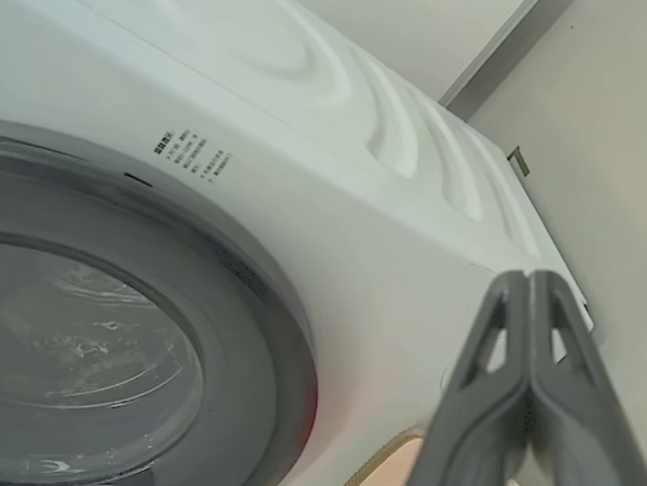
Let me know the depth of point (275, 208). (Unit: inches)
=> 19.3 inches
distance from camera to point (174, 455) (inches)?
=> 24.7 inches
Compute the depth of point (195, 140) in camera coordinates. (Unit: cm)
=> 45.7 centimeters
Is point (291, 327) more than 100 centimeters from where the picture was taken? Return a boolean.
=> false
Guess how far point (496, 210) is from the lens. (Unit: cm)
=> 63.8 centimeters
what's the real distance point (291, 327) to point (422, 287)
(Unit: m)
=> 0.112 meters
